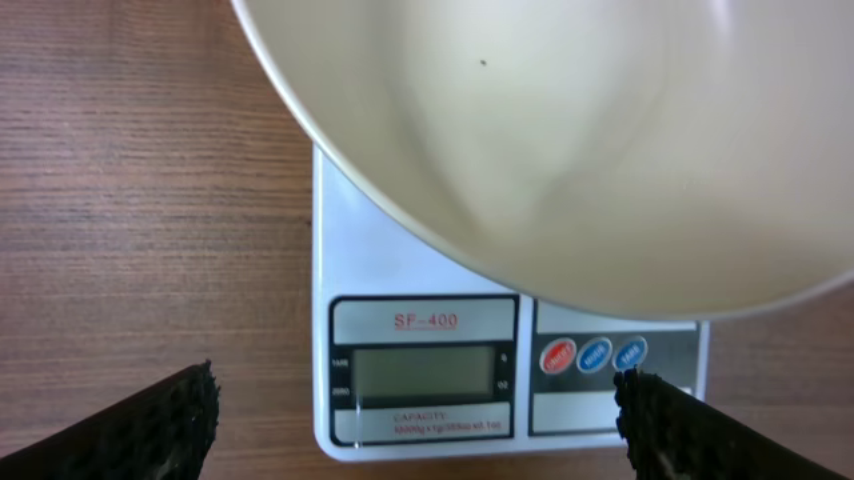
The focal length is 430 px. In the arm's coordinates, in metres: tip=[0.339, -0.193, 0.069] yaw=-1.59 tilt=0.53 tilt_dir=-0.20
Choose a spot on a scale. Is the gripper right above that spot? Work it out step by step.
Scale: pixel (463, 368)
Spot straight below the gripper: (407, 347)
Gap right in the image: about 0.020 m
Gap up in the image: about -0.009 m
Image right, in the arm's axes = (cos(yaw), sin(yaw)) = (cos(-1.59), sin(-1.59)) = (-0.019, -1.000)
Image up, in the arm's axes = (-sin(yaw), cos(yaw)) = (1.000, -0.019)
Move = gap right * image right + gap up * image up = 0.020 * (-0.019, -1.000) + (-0.009) * (1.000, -0.019) = (-0.009, -0.020) m
New position = tip + move = (0.339, -0.193) + (-0.009, -0.020) = (0.330, -0.213) m
Distance to move = sqrt((-0.009)^2 + (-0.020)^2) = 0.022 m
Lined up (within 0.02 m)? 0.022 >= 0.02, so no
